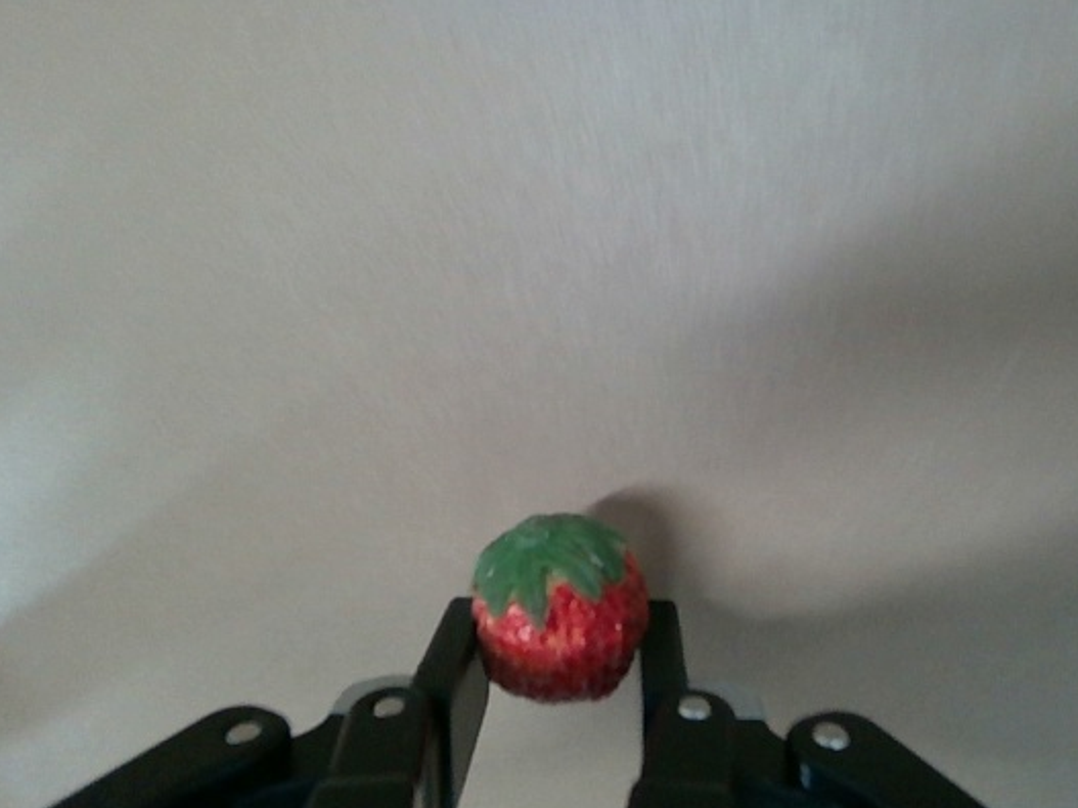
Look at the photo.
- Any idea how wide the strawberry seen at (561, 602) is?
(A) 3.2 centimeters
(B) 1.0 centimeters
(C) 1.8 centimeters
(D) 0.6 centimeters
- A
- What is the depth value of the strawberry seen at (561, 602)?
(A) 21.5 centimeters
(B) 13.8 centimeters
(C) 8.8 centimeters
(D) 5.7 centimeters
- B
